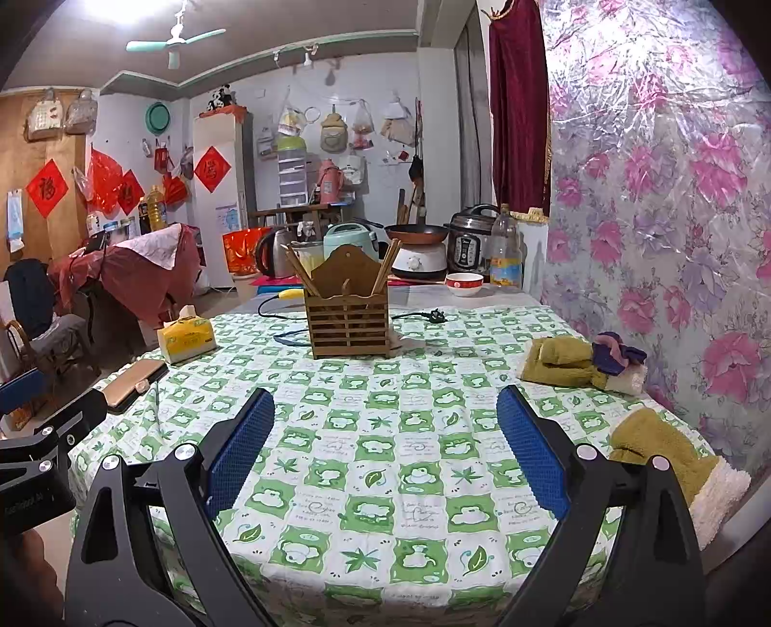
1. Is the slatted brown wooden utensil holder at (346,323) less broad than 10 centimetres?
nope
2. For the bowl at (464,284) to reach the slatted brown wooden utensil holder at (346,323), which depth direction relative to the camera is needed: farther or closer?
closer
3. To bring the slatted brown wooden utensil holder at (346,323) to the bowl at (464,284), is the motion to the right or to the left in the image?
right
